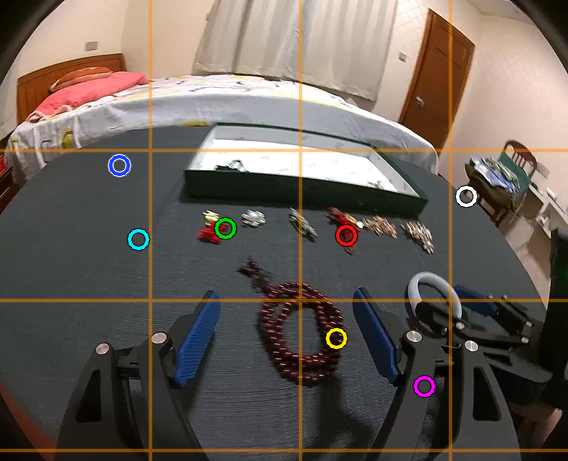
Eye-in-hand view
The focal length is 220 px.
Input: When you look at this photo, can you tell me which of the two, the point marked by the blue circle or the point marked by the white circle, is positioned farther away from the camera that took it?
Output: The point marked by the white circle
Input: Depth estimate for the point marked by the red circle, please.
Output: 218mm
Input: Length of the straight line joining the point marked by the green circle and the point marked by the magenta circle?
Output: 189mm
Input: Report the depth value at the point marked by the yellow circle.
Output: 131mm
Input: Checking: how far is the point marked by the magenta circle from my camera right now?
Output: 46mm
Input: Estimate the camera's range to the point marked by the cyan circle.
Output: 169mm
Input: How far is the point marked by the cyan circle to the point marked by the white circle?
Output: 766mm
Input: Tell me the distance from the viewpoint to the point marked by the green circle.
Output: 197mm
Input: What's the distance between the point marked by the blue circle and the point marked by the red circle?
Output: 362mm
